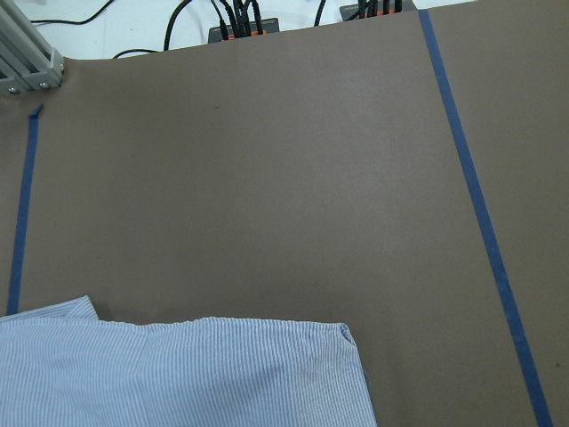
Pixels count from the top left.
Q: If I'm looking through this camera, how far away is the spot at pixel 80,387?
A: ~31.5 centimetres.
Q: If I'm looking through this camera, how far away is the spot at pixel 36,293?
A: ~34.6 centimetres.
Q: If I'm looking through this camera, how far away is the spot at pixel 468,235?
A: ~33.2 centimetres.
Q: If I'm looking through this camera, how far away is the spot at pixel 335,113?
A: ~38.3 centimetres.
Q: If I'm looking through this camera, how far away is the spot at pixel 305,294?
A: ~32.5 centimetres.
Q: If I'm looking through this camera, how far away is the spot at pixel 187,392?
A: ~30.4 centimetres.
